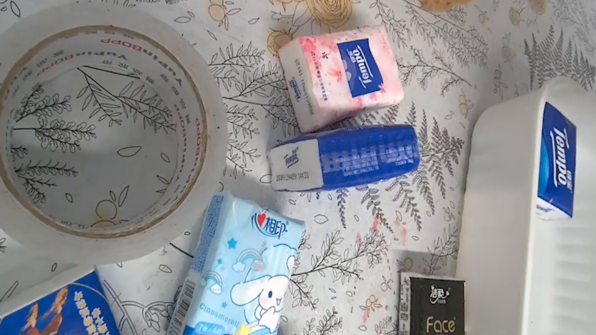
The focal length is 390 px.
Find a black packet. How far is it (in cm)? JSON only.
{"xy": [434, 326], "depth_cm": 25.7}
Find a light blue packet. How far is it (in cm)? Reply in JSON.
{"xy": [238, 280], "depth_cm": 18.9}
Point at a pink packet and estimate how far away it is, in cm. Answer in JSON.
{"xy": [341, 78], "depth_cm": 23.8}
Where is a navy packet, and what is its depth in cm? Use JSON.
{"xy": [346, 157], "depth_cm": 20.5}
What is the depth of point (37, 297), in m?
0.15
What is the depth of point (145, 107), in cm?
20.7
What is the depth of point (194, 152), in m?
0.19
